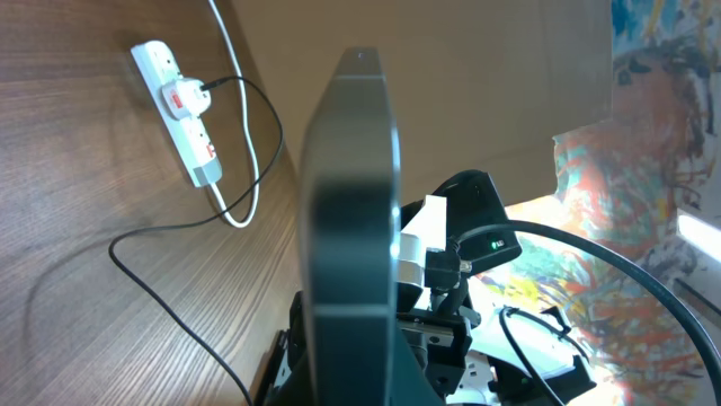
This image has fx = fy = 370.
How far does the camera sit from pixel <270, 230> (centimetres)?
I'd estimate 75.0 centimetres.
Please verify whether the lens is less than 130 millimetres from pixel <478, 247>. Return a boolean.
False
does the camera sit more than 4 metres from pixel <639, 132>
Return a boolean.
False
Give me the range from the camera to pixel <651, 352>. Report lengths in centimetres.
Looks like 315.8 centimetres.
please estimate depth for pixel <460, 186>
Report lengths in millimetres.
The camera is 255 millimetres from pixel <460, 186>.
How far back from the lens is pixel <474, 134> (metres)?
The camera is 0.909 metres from pixel <474, 134>.
